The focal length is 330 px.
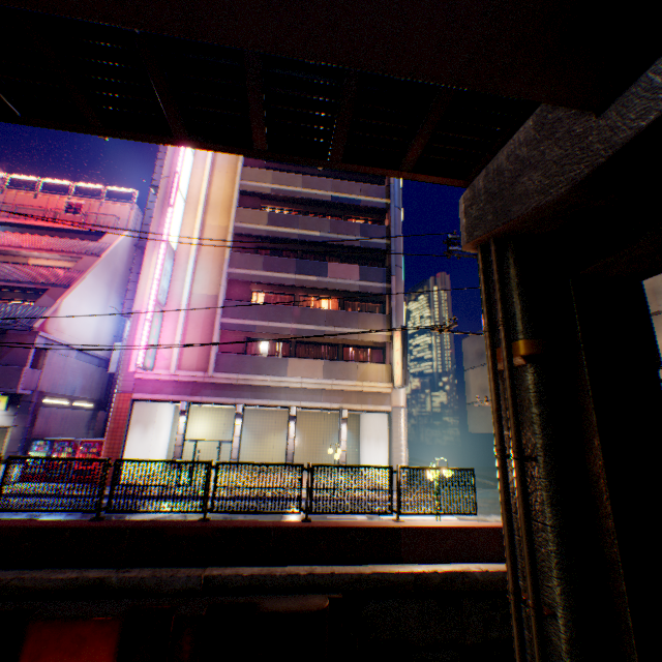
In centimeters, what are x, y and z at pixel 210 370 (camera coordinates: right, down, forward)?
(-652, 216, 1792)

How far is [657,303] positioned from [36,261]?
36.1 meters

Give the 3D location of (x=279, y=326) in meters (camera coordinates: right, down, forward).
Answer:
(-2.98, -0.27, 19.30)

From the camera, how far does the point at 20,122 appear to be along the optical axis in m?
7.26

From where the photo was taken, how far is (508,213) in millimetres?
6809

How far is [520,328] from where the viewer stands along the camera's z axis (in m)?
6.98

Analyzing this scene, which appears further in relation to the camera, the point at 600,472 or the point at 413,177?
the point at 413,177

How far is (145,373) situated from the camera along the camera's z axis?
17.6 m

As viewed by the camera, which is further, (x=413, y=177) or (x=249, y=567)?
(x=413, y=177)

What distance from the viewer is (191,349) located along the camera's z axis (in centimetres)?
1839

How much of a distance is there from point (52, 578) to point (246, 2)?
9869 mm

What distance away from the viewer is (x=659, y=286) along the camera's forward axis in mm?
15094

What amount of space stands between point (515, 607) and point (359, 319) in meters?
15.2

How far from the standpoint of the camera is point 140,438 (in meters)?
18.7

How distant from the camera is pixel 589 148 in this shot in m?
5.02

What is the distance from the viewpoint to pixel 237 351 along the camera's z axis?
1986 cm

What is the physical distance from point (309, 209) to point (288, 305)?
7.26m

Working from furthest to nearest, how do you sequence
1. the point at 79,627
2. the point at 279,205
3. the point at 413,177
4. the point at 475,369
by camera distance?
the point at 475,369, the point at 279,205, the point at 413,177, the point at 79,627

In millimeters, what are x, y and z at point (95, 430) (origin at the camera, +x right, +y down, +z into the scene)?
(-14952, 6342, 21031)

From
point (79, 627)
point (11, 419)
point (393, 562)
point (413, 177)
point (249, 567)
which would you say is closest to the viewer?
point (79, 627)

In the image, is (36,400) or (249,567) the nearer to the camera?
(249,567)

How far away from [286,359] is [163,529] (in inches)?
475

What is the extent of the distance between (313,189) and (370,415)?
15871 mm
